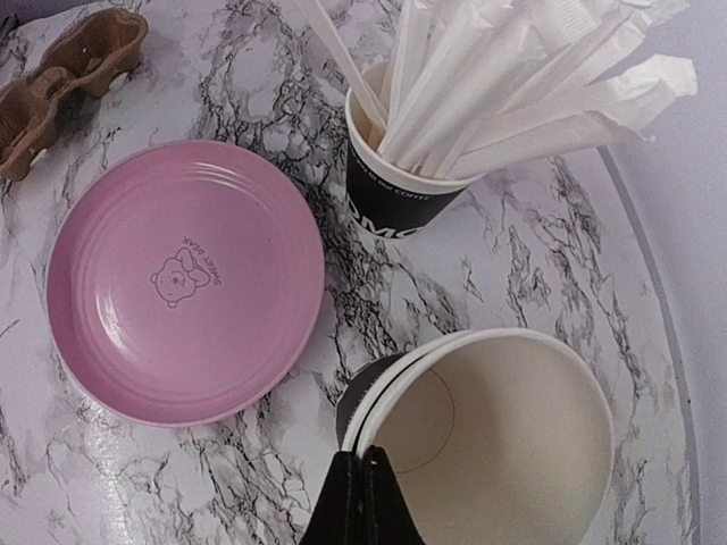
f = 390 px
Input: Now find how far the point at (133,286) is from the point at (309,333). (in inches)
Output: 5.2 in
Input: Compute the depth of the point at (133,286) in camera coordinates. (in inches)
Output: 9.7 in
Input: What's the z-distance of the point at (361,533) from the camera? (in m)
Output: 0.067 m
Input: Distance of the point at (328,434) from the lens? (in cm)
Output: 24.1 cm
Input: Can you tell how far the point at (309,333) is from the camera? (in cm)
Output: 23.1 cm
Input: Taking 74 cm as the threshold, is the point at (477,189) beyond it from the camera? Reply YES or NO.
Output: NO
